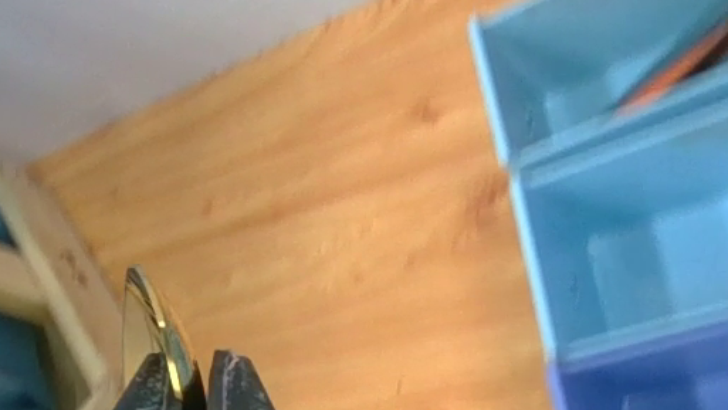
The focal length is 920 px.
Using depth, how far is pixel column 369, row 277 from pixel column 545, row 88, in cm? Approx. 12.7 cm.
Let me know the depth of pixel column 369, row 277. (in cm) Approx. 49.0 cm.
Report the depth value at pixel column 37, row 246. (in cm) Approx. 56.2 cm.
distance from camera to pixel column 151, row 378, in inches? Approx. 5.0 in.
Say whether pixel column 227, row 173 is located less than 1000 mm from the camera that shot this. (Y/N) Y.
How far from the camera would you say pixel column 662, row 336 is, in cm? Approx. 33.5 cm.
